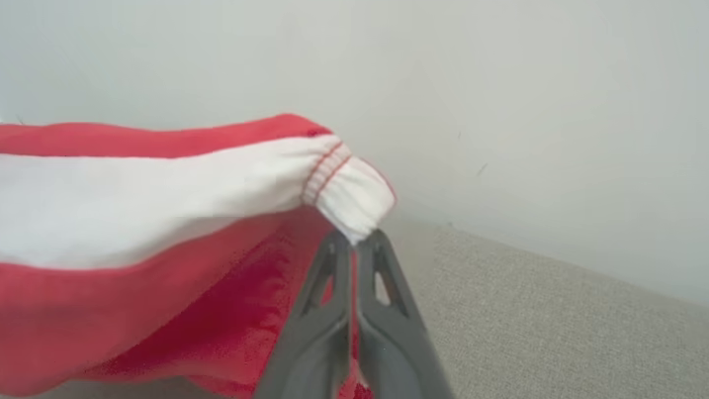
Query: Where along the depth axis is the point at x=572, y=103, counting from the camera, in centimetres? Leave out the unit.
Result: 50.0
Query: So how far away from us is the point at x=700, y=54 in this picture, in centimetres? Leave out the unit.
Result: 42.8
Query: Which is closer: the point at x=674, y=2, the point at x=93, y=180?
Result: point at x=93, y=180
